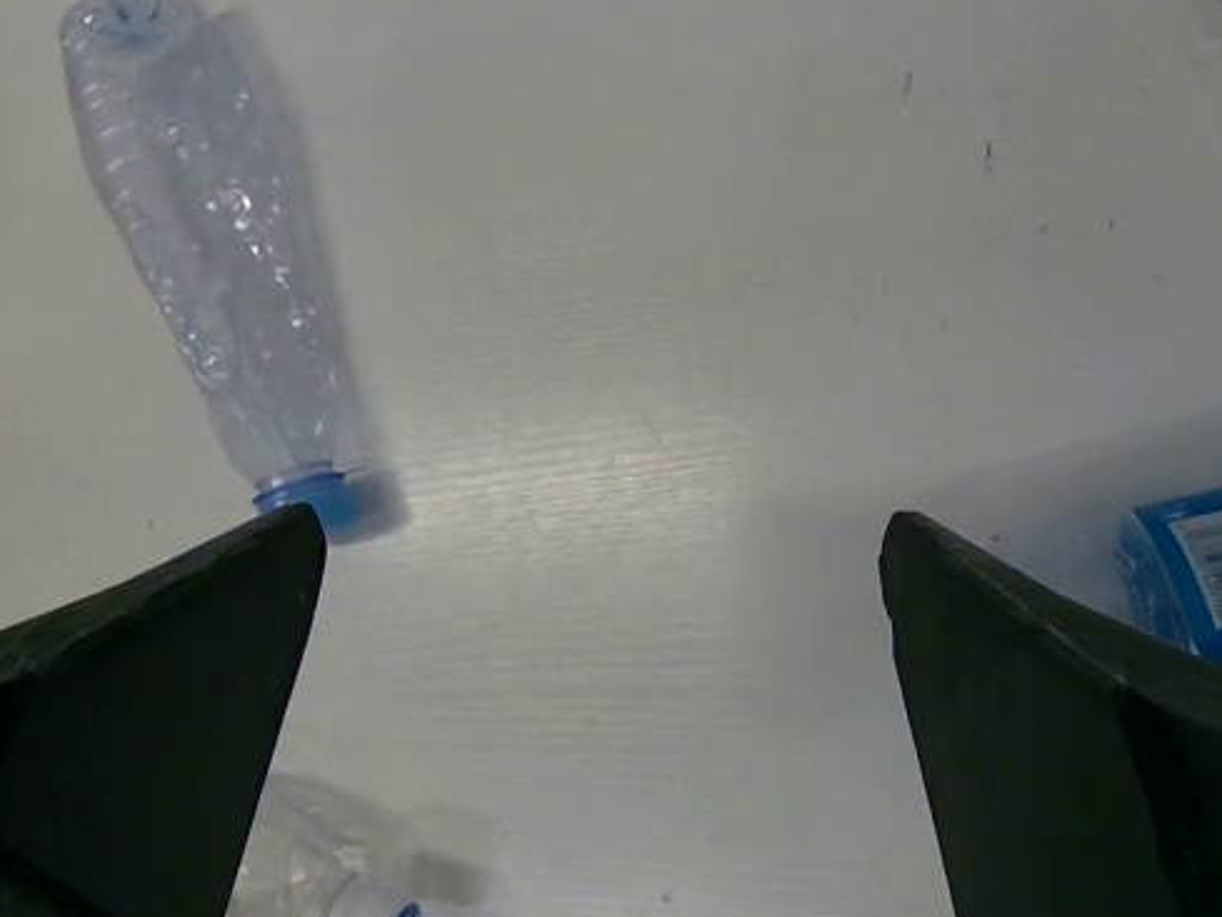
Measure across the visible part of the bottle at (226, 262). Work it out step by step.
Actual size ~ 6.9 cm
Opposite edges: (152, 292), (312, 228)
Size in pixels = sqrt((312 - 152)**2 + (292 - 228)**2) = 172 px
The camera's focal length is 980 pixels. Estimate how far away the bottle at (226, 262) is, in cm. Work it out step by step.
Depth = focal length * actual size / size in pixels = 980 * 6.9 / 172 = 39.3 cm
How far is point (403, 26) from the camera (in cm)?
37.1
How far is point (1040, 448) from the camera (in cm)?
30.2
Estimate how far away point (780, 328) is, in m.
0.326
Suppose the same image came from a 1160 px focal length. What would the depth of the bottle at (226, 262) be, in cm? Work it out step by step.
Depth = focal length * actual size / size in pixels = 1160 * 6.9 / 172 = 46.5 cm
